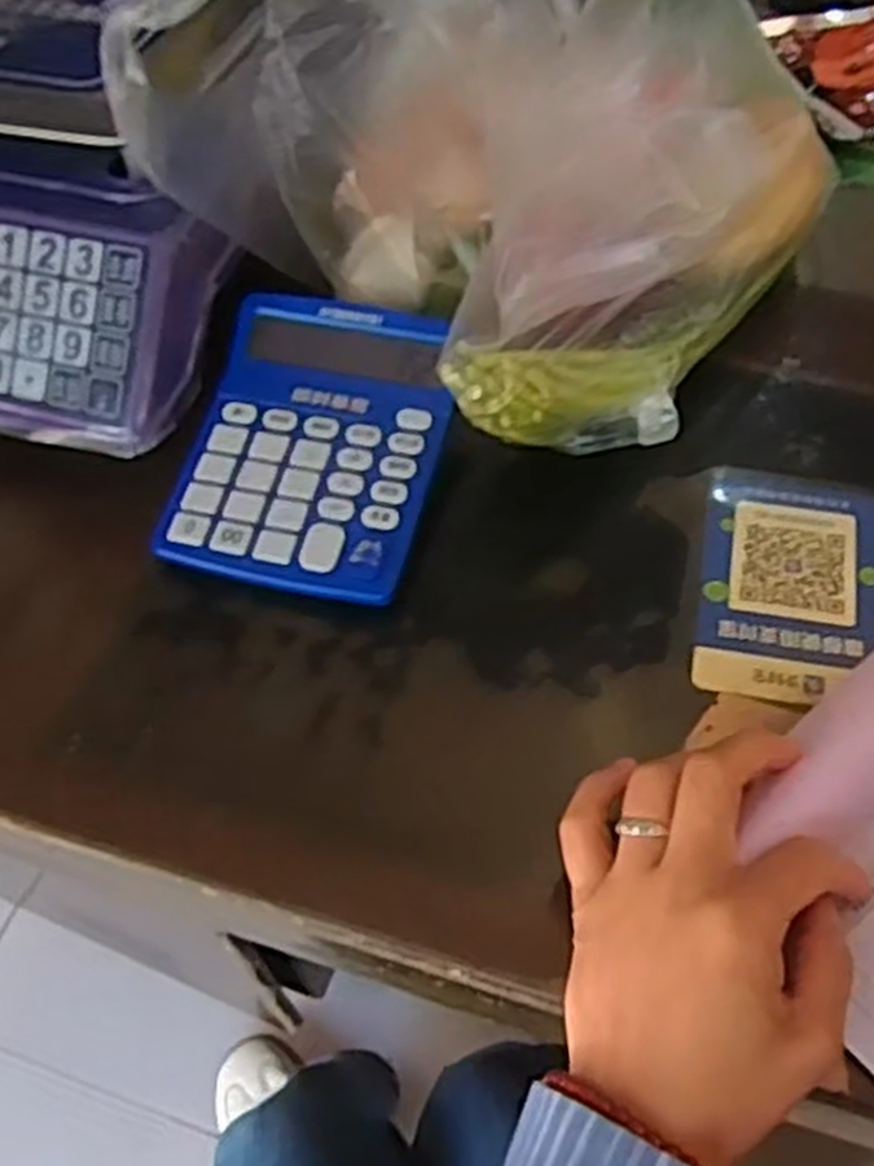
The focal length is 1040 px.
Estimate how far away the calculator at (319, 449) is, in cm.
49.0
